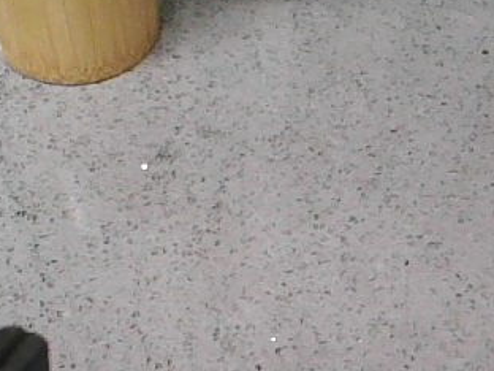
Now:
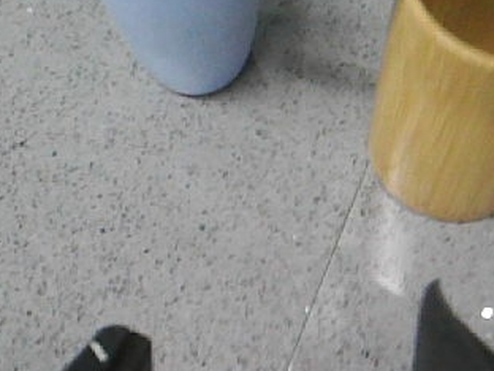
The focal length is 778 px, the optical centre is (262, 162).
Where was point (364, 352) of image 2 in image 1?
[20, 213]
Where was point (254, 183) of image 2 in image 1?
out of view
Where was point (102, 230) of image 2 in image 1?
out of view
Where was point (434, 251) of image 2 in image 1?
[78, 110]
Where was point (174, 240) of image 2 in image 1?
out of view
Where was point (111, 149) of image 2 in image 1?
out of view
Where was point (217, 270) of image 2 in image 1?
out of view
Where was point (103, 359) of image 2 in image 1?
on the gripper
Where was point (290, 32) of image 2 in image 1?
out of view
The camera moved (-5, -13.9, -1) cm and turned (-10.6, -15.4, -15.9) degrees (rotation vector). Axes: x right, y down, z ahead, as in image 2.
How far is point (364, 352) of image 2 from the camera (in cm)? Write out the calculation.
In image 1: (20, 213)
Lens distortion: small
Corrected for the turn = (20, 213) rotated by (10.6, 15.4, 15.9) degrees = (248, 33)
Shift in y = 33 - 352 = -319 px
Pixels from centre = 33 - 162 = -129 px
Depth = (focal length * move down - pixels from centre * move ahead) / shift = (778 * (-13.9) - (-129) * (-1)) / (-319) = (-10814.2 - 129) / (-319) = -10943.2 / (-319) = 34.3 cm
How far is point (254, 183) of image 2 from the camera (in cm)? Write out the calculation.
In image 1: out of view, so can't triangulate
Estimated depth: about 38.0 cm
